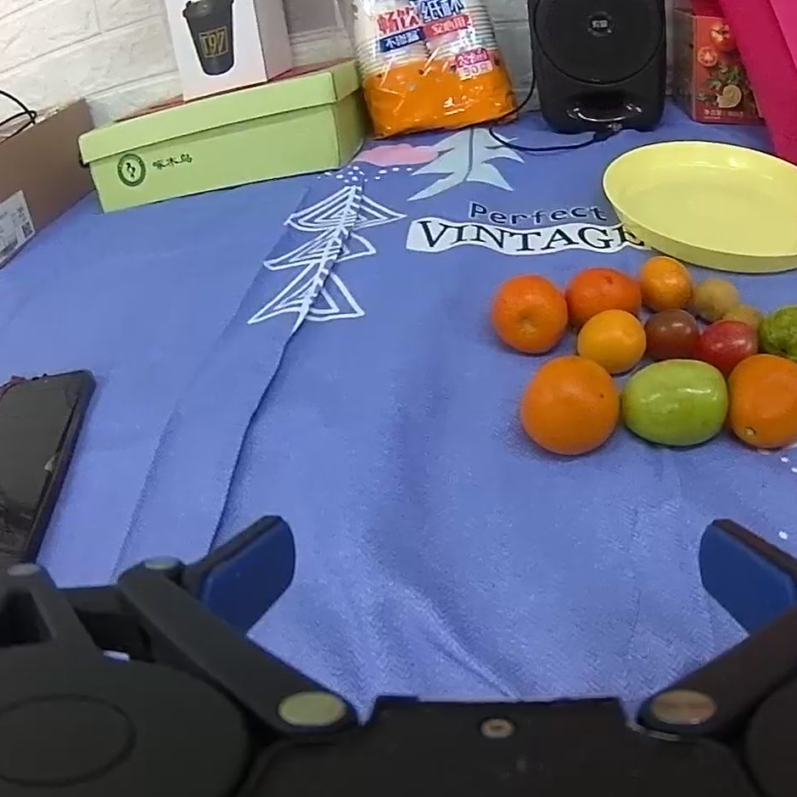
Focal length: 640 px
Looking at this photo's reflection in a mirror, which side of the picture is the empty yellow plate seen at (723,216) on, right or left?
left

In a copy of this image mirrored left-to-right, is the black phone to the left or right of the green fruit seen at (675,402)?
right

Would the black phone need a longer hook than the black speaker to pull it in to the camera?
no

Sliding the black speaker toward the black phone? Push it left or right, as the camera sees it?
left

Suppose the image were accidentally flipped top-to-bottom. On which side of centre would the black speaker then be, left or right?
right

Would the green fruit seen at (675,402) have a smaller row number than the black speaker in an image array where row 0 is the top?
no

